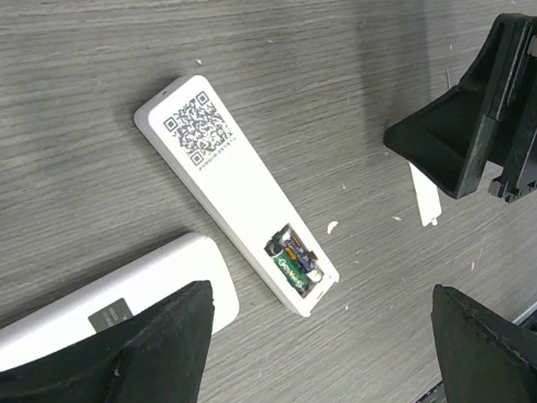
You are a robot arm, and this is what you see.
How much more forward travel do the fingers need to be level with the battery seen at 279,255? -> 79 mm
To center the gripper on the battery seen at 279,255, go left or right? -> Left
